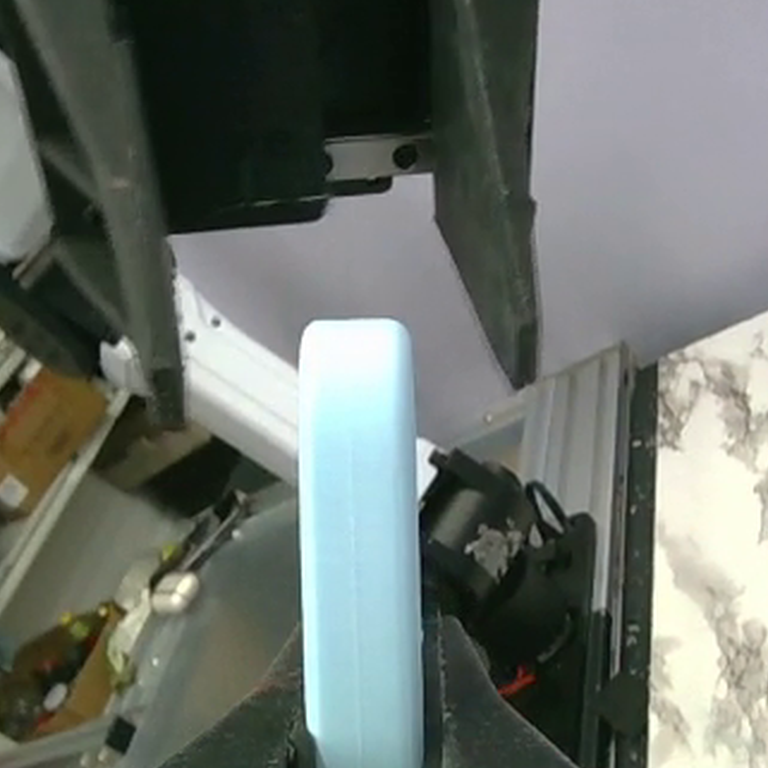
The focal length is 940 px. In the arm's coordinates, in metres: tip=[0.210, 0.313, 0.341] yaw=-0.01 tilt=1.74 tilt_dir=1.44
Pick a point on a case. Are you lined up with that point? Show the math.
Case: pixel (362, 458)
Going straight down, the gripper lands: below the picture
Gap right in the picture ≈ 0.030 m
Gap up in the picture ≈ -0.028 m, ignoring height (the point only appears above the landing spot because of the viewpoint)
Picture right, in the arm's axes = (cos(yaw), sin(yaw)) = (cos(-0.01), sin(-0.01)) = (1.000, -0.010)
Picture up, in the arm's axes = (-sin(yaw), cos(yaw)) = (0.010, 1.000)
Move = gap right · picture right + gap up · picture up = 0.030 · (1.000, -0.010) + (-0.028) · (0.010, 1.000) = (0.030, -0.028) m
Goal = tip + move = (0.210, 0.313) + (0.030, -0.028) = (0.240, 0.285) m
Distance to move = √(0.030² + (-0.028)²) = 0.041 m
Lined up (within 0.02 m)? 0.041 ≥ 0.02, so no
